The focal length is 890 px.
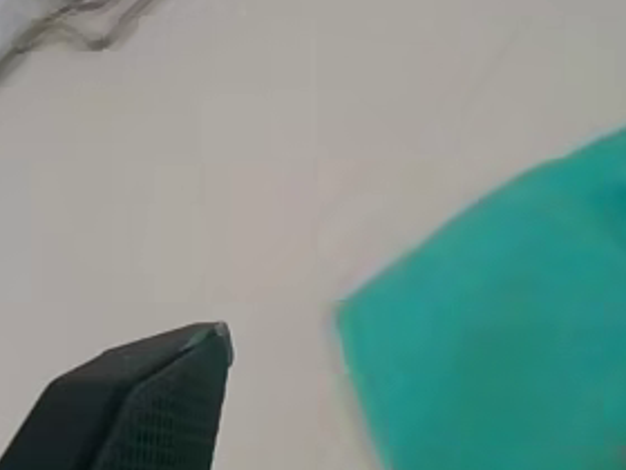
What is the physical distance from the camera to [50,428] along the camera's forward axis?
7.5cm

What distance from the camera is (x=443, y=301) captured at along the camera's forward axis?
0.710ft

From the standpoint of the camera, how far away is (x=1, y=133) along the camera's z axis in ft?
1.396

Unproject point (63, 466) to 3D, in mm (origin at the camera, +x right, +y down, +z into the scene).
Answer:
(-19, 18, 70)

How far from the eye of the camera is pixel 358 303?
23.0cm

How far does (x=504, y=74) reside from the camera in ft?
0.930

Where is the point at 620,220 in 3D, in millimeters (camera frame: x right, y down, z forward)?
(74, -4, 205)

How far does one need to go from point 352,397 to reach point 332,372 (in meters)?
0.012

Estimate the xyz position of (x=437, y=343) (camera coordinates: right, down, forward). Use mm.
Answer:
(30, 26, 207)

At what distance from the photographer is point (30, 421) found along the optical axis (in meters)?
0.077

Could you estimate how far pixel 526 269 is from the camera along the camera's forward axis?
8.23 inches

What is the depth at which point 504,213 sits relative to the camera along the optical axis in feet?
0.738

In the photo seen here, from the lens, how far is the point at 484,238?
22.3 cm
